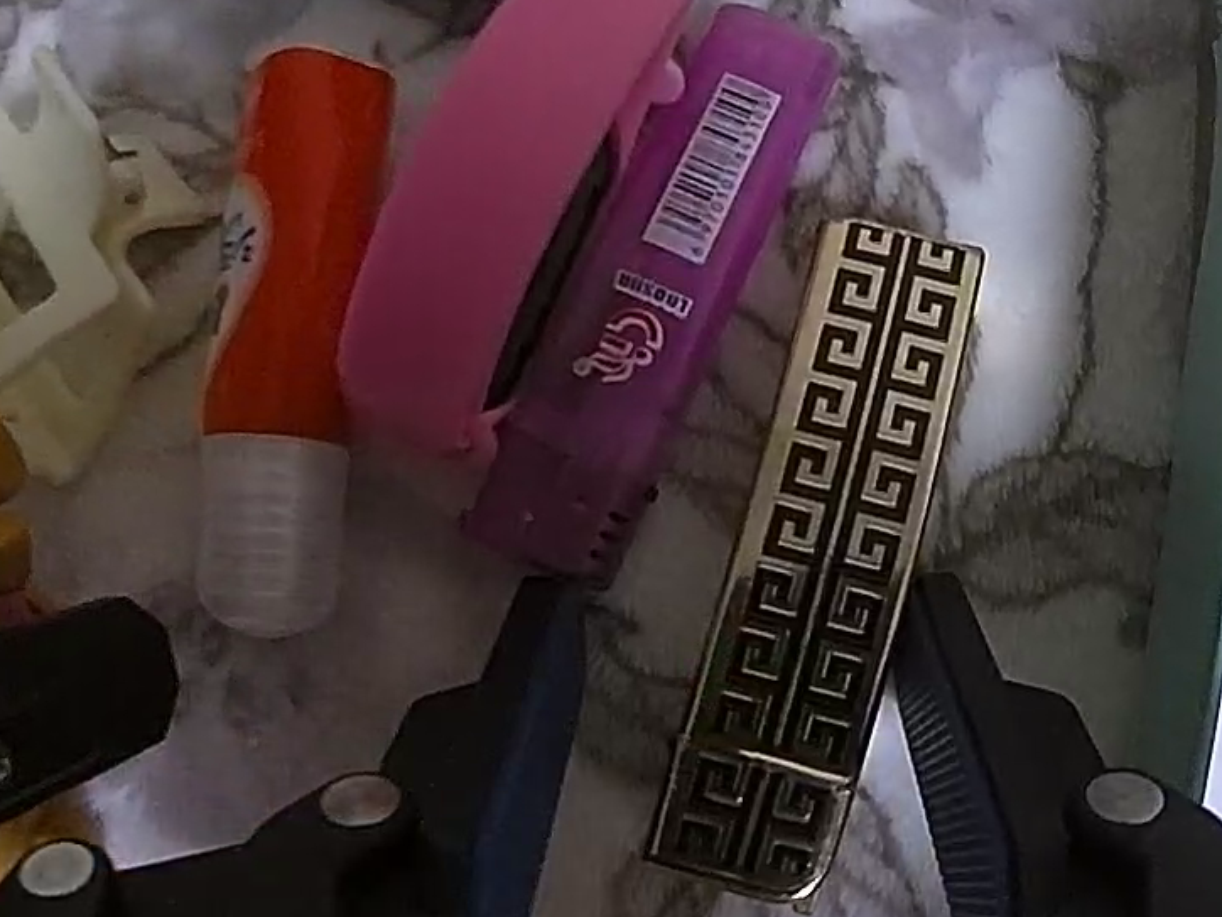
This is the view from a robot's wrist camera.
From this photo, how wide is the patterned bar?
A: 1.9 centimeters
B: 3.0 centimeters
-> A
